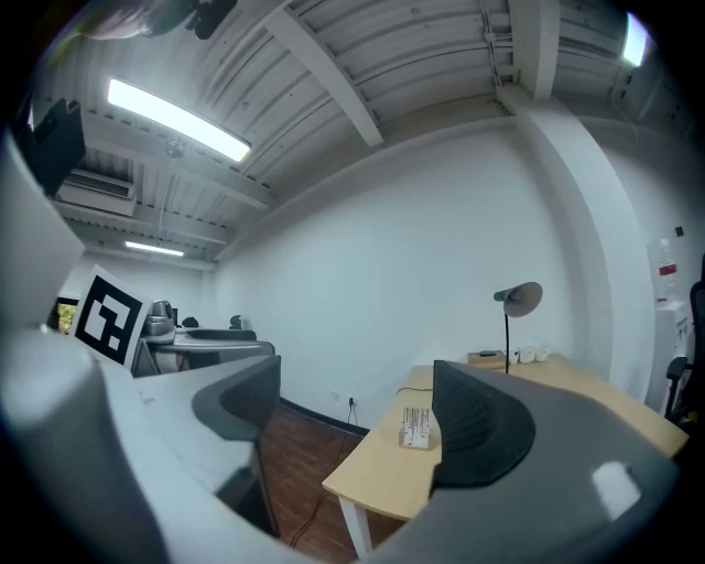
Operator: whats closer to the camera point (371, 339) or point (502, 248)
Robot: Point (502, 248)
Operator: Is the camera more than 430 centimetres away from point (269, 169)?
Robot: No
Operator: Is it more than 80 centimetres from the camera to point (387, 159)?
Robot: Yes
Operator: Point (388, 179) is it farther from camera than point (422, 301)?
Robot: Yes
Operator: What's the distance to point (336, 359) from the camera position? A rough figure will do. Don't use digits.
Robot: One hundred forty-nine centimetres
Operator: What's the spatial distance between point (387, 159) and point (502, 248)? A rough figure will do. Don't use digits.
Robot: One hundred twenty-seven centimetres
